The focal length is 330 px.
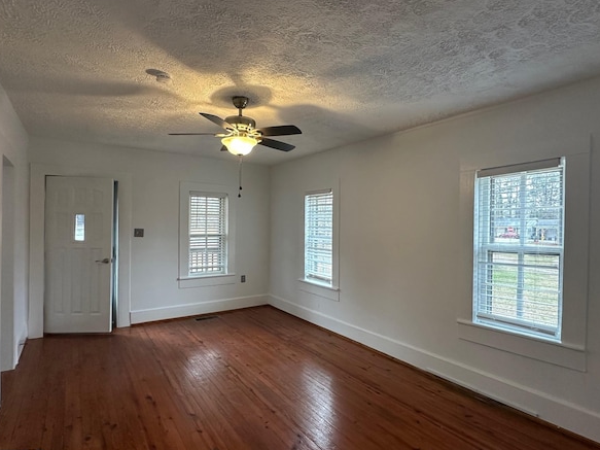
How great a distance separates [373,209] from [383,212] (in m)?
0.16

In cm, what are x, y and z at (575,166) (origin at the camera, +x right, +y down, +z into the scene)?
(200, -42, 242)

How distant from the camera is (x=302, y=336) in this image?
4410 mm

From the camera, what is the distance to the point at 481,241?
119 inches

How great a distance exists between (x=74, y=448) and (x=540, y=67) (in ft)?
12.9

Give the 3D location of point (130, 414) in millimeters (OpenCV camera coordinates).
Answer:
(-1295, 1446, 2542)

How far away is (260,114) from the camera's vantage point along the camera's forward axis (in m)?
3.23

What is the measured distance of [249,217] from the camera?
19.1 feet

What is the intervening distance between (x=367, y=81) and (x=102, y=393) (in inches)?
131

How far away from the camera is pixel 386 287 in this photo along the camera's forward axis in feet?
12.6

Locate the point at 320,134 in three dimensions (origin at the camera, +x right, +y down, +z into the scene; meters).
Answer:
(0.24, -1.06, 3.91)

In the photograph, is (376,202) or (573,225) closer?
(573,225)

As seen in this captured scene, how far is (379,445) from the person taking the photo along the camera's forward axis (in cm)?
225

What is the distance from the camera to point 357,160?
4.26m

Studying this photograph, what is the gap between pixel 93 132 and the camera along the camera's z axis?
390 centimetres

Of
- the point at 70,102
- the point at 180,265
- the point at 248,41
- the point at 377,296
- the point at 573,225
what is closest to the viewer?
the point at 248,41

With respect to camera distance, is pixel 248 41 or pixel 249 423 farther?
pixel 249 423

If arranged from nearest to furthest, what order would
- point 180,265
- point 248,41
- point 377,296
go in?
point 248,41
point 377,296
point 180,265

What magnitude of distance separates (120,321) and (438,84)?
475 cm

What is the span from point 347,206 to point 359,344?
1747 mm

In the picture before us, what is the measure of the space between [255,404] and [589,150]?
3.14 meters

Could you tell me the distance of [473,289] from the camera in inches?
119

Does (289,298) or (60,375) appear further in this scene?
(289,298)
